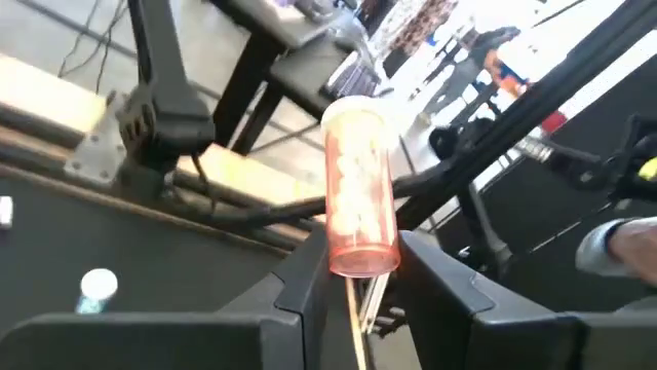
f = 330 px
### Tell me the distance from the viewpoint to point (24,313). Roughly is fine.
12 inches

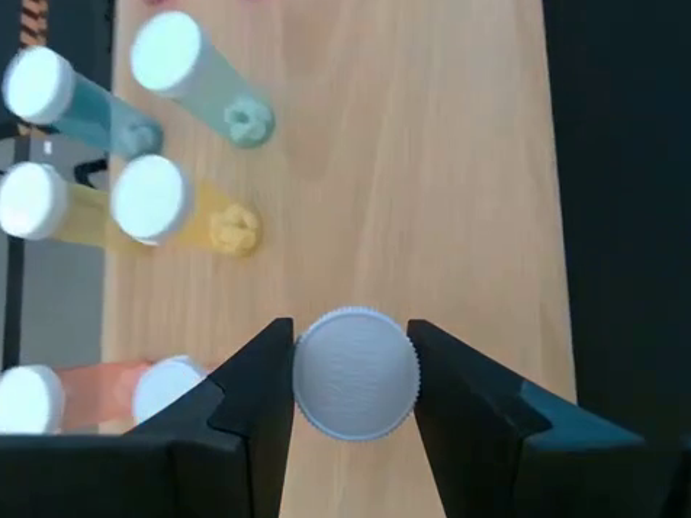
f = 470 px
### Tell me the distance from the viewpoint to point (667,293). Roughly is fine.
7 inches

